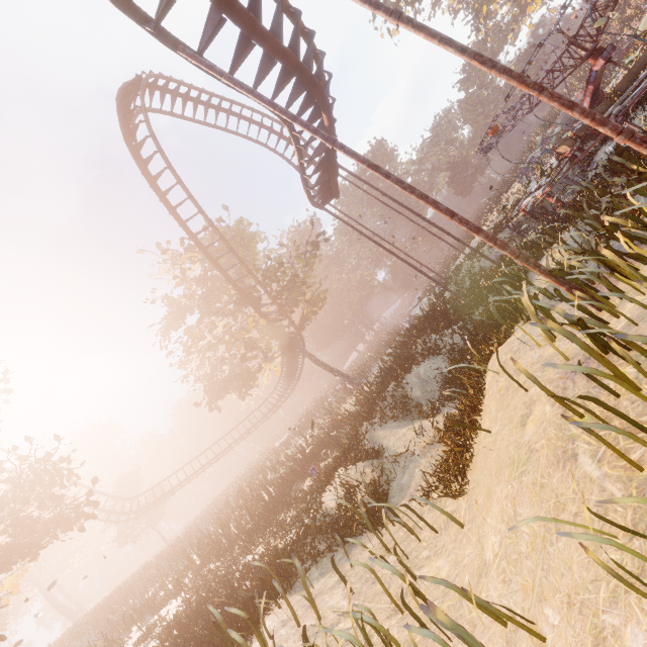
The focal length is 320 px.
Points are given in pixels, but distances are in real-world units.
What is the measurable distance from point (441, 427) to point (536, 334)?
3.88 metres

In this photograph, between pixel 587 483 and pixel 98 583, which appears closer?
pixel 587 483

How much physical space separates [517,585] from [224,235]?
26.0 metres

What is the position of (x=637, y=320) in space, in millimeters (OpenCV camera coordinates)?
(3692, -30, 3805)

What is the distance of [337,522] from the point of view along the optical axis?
8680 millimetres

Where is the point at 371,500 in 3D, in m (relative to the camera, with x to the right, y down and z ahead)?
(1.07, 3.96, 7.22)

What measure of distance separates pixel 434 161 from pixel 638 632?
80.5 m

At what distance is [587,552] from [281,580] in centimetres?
804

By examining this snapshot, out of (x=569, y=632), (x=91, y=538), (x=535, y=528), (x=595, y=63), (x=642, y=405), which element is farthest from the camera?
(x=91, y=538)

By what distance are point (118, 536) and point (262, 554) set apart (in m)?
39.9

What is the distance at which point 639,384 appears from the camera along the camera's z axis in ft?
10.1

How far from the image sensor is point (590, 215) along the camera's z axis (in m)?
7.89

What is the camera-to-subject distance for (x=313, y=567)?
7.54 metres

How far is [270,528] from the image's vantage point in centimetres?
1288

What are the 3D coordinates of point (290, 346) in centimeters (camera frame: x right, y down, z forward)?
(-283, 196, 2784)

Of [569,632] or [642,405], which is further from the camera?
[642,405]

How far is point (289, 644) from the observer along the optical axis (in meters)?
5.76

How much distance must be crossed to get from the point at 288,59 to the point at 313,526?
38.7ft

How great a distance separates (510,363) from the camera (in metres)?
6.57

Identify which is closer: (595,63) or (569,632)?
(569,632)

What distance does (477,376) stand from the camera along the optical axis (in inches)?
313

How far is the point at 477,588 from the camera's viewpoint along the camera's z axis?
3.92m

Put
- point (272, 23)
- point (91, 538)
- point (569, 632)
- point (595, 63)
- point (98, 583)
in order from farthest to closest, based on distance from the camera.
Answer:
point (98, 583) → point (91, 538) → point (595, 63) → point (272, 23) → point (569, 632)
